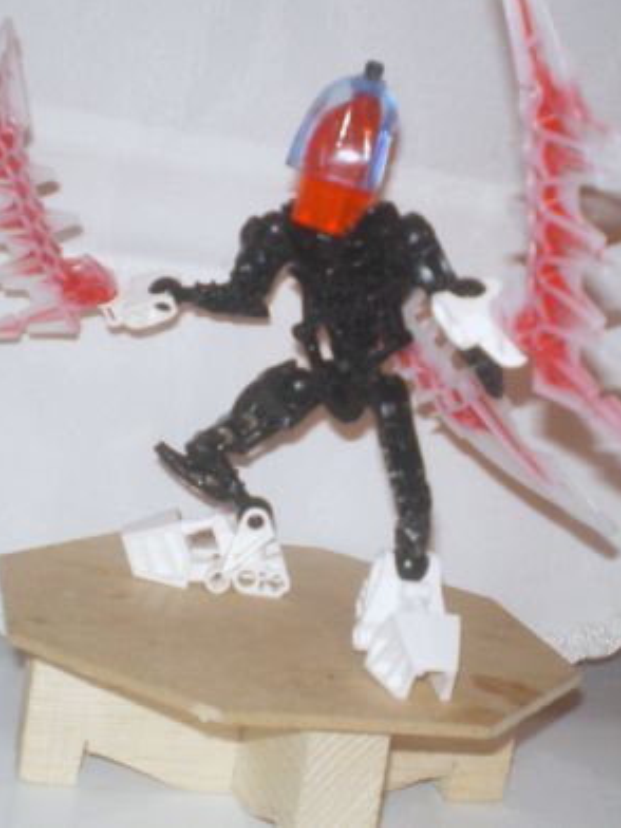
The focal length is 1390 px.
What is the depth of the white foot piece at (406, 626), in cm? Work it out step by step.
Endpoints: (392, 554), (393, 696)
True span: about 3.6 cm
Span in the image = sqrt((393 - 392)^2 + (696 - 554)^2) = 142 px
Distance = focal length * true span / span in the image = 1390 * 3.6 / 142 = 35.2 cm
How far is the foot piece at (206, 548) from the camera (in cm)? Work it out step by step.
Endpoints: (128, 566), (282, 550)
True span: about 4.3 cm
Span in the image = sqrt((282 - 128)^2 + (566 - 550)^2) = 155 px
Distance = focal length * true span / span in the image = 1390 * 4.3 / 155 = 38.6 cm
